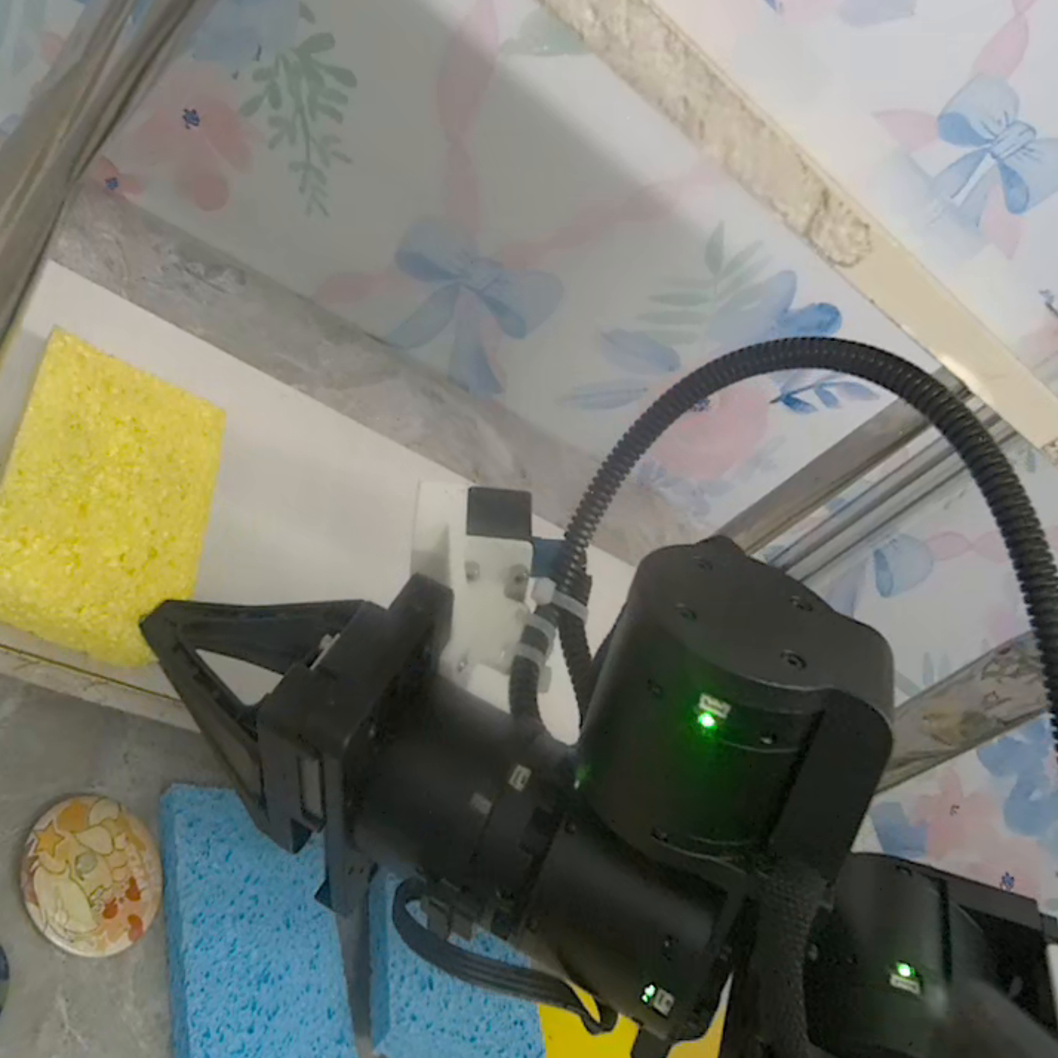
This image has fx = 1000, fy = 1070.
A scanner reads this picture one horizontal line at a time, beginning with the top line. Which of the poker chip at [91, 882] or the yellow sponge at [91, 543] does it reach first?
The yellow sponge.

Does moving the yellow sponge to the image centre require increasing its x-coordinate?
Yes.

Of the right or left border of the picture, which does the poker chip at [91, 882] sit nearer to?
Left.

